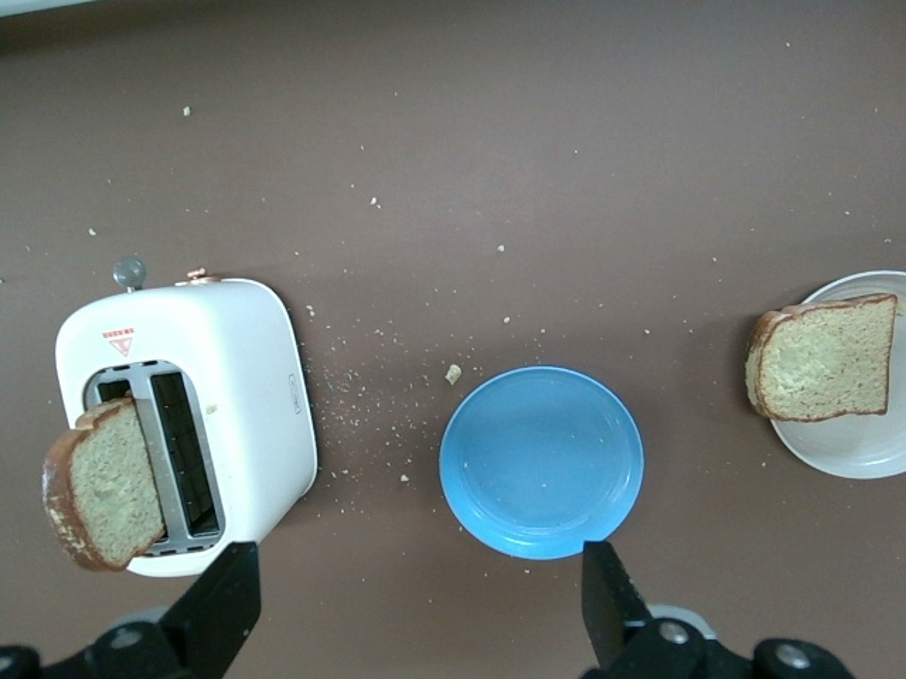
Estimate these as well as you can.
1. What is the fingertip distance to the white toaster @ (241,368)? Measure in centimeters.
~30.5 centimetres
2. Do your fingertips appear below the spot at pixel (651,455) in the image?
yes
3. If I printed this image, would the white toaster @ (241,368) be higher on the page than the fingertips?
yes
